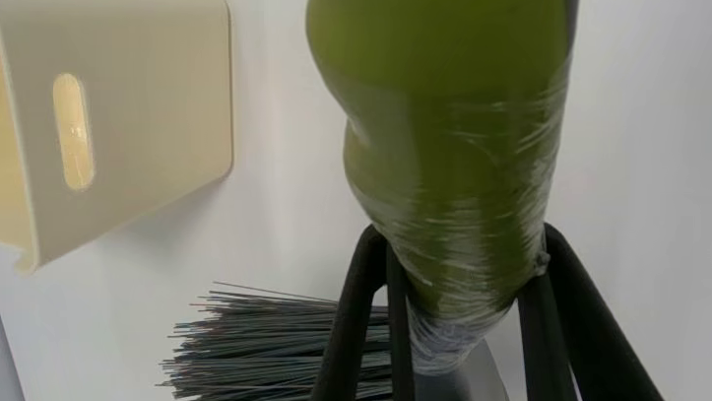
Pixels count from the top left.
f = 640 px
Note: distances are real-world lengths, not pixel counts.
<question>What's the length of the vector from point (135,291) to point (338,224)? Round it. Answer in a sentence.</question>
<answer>The 3D distance between point (135,291) and point (338,224) comes to 6 in.</answer>
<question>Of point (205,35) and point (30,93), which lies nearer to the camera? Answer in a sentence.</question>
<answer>In the depth comparison of point (205,35) and point (30,93), the closer one is point (30,93).</answer>
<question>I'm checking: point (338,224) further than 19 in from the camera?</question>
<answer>Nope.</answer>
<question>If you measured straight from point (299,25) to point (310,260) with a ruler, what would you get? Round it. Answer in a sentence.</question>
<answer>A string stretched from point (299,25) to point (310,260) would measure 5 in.</answer>
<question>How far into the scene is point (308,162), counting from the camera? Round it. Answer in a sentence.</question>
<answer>The distance from the camera to point (308,162) is 12 in.</answer>
